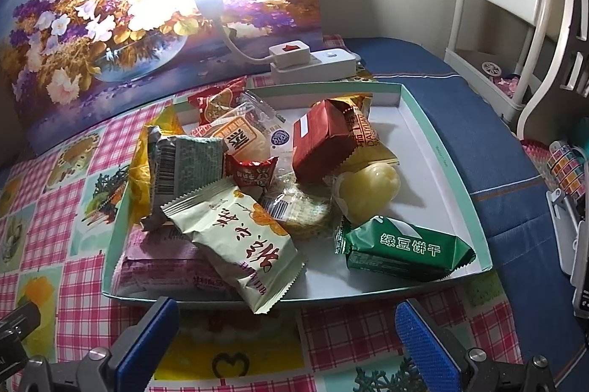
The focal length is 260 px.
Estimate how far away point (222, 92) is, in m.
0.24
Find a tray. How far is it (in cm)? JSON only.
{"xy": [442, 161], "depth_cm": 20.7}
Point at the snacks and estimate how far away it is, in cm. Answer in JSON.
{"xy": [239, 237], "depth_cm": 15.8}
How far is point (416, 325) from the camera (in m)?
0.09
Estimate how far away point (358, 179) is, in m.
0.18
